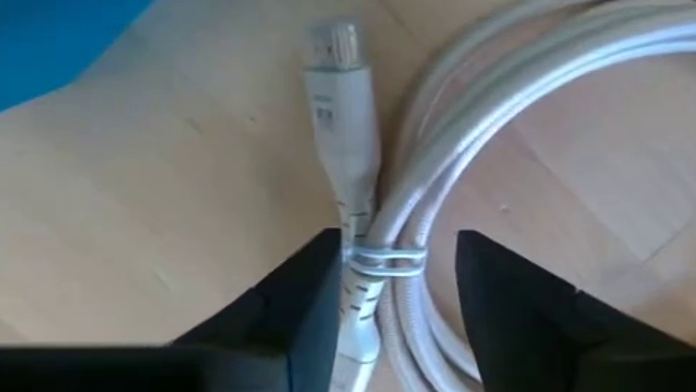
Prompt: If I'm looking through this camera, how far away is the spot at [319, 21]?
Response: Approx. 11.6 cm

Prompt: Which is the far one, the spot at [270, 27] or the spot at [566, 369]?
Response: The spot at [270, 27]

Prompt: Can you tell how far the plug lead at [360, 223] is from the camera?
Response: Approx. 11.8 cm

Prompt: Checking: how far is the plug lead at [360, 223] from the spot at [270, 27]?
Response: Approx. 5.4 cm

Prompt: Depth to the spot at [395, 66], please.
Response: Approx. 11.9 cm

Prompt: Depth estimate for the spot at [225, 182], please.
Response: Approx. 13.1 cm

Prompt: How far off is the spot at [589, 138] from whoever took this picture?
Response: Approx. 12.4 cm

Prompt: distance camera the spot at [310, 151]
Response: Approx. 12.7 cm

